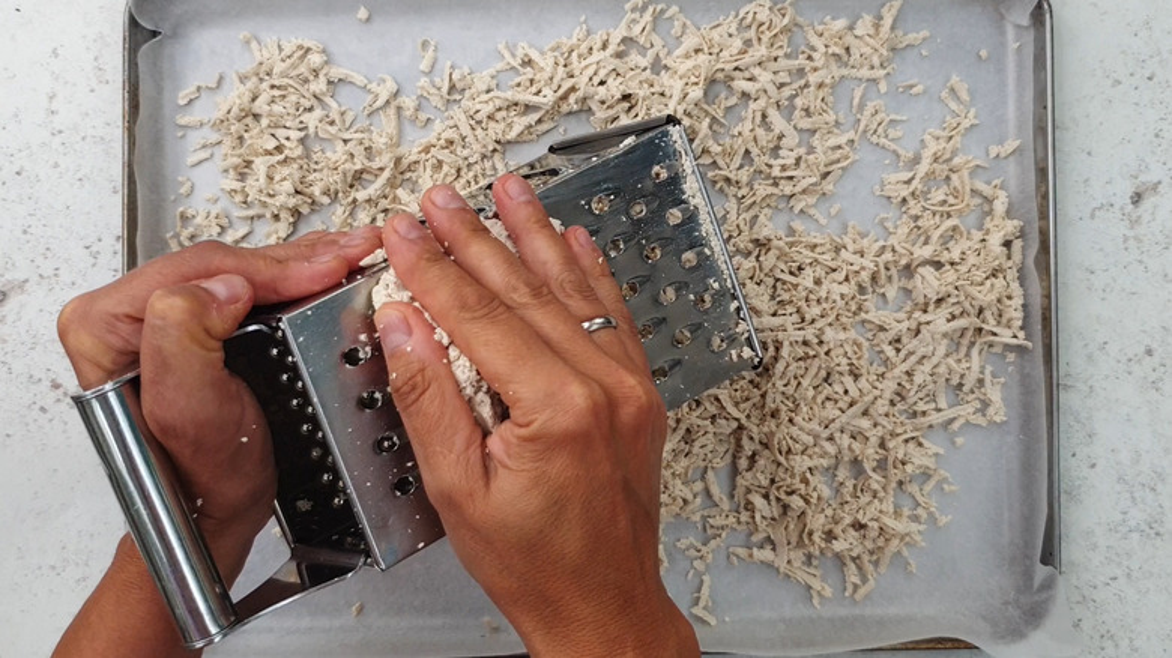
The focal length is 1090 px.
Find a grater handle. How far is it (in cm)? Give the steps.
Position in the image: (158, 511)
Opposite edges: (101, 388), (215, 640)
Apparent span = √((215 − 101)² + (640 − 388)²) = 277 px
Physical span ≈ 9.2 cm
Depth = focal length × physical span ÷ apparent span = 1090 × 9.2 ÷ 277 = 36.2 cm
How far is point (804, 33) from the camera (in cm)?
54.1
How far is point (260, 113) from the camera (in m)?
0.533
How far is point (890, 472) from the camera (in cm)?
53.3
